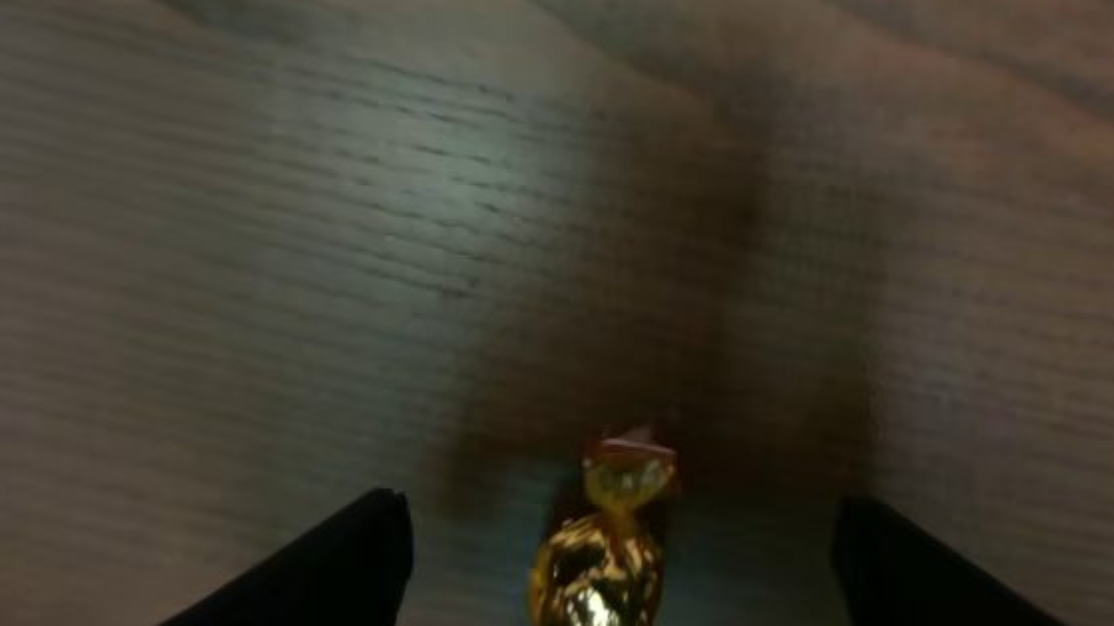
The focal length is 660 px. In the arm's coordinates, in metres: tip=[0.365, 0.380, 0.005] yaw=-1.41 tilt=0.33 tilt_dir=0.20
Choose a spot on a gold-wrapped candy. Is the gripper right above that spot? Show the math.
Gold-wrapped candy: at (602, 549)
Spot straight below the gripper: (632, 495)
Error right in the picture: about -0.004 m
Error up in the picture: about -0.007 m
Picture right, in the arm's axes = (cos(yaw), sin(yaw)) = (cos(-1.41), sin(-1.41)) = (0.160, -0.987)
Picture up, in the arm's axes = (-sin(yaw), cos(yaw)) = (0.987, 0.160)
Move = error right * picture right + error up * picture up = -0.004 * (0.160, -0.987) + (-0.007) * (0.987, 0.160) = (-0.008, 0.003) m
Target = tip + move = (0.365, 0.380) + (-0.008, 0.003) = (0.357, 0.383) m
Distance to move = sqrt((-0.008)^2 + 0.003^2) = 0.009 m
Lined up (within 0.02 m)? 0.009 < 0.02, so yes
